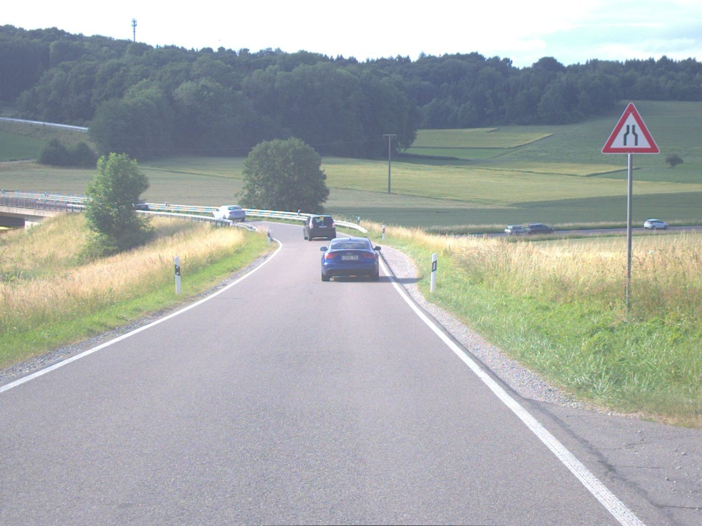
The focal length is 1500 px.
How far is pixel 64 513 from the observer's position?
827cm

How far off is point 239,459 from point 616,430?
333cm

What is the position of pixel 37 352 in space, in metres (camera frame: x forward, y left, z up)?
(19.81, 4.13, -1.17)

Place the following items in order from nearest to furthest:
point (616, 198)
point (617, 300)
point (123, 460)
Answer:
1. point (123, 460)
2. point (616, 198)
3. point (617, 300)

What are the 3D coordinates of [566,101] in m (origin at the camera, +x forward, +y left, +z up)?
(21.69, -3.11, 2.31)

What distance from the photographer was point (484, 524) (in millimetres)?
8166

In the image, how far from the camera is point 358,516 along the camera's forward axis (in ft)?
27.2

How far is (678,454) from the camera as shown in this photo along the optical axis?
10.7m

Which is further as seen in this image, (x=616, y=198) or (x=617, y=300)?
(x=617, y=300)

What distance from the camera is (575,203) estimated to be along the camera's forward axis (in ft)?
72.0

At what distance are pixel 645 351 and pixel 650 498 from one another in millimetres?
9528

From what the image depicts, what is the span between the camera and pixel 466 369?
1743cm

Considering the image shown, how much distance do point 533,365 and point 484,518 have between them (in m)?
10.2

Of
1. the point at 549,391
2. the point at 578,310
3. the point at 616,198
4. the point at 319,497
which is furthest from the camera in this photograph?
the point at 578,310

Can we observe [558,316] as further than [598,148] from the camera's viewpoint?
Yes

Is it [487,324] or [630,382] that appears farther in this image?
[487,324]

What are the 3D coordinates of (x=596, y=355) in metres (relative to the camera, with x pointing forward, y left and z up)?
(17.93, -2.93, -1.10)

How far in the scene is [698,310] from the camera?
18.5 meters

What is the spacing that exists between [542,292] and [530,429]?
22.0 metres

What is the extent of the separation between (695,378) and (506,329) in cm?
976

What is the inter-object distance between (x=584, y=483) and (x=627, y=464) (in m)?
0.93

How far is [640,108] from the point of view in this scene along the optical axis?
78.4 feet

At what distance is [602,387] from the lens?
15.7m
